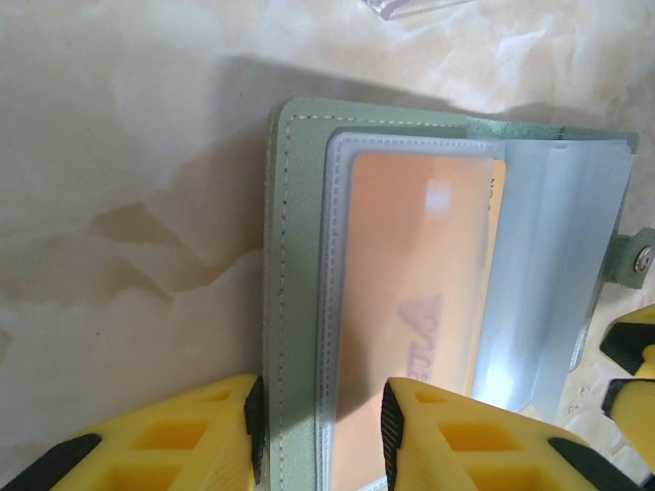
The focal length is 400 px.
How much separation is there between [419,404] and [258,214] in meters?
0.050

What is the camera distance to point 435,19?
97 mm

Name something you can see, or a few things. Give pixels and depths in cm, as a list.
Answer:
- orange credit card (408, 286): 9.9 cm

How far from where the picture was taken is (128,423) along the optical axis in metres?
0.067

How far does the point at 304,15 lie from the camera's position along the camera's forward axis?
0.080 m

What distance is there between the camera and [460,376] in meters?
0.124

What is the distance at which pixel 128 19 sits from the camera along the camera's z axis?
0.065m

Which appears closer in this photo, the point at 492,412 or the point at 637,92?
the point at 492,412

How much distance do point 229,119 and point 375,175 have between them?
32mm

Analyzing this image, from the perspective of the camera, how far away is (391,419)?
8.5 centimetres

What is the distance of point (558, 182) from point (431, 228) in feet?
0.219

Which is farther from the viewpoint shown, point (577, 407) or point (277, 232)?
point (577, 407)

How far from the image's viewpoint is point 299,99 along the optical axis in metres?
0.075

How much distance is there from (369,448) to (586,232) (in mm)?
114

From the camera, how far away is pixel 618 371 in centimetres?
22.0

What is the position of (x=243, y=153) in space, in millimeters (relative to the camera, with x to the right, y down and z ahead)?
(-16, -19, 81)

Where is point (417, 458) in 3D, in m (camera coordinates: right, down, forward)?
(0.016, 0.034, 0.065)

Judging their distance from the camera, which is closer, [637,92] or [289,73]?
[289,73]
